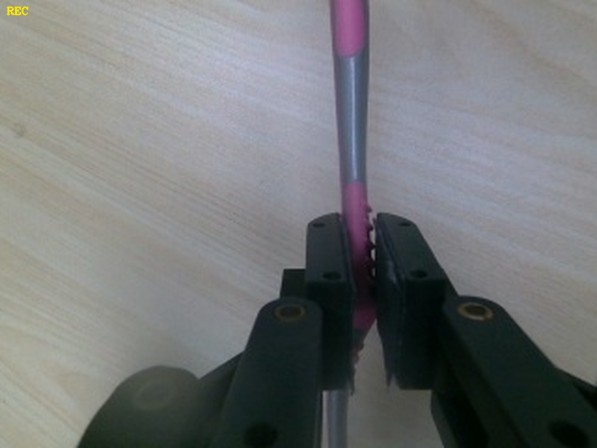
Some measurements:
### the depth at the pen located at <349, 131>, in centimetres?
8.6

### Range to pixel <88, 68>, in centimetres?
16.2

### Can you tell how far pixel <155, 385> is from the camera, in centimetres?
5.9

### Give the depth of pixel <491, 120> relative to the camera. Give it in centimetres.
13.2

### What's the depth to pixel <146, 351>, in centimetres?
15.7

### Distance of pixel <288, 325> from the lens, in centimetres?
6.8

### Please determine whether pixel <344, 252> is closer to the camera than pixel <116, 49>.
yes

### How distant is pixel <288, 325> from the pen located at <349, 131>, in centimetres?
4.3

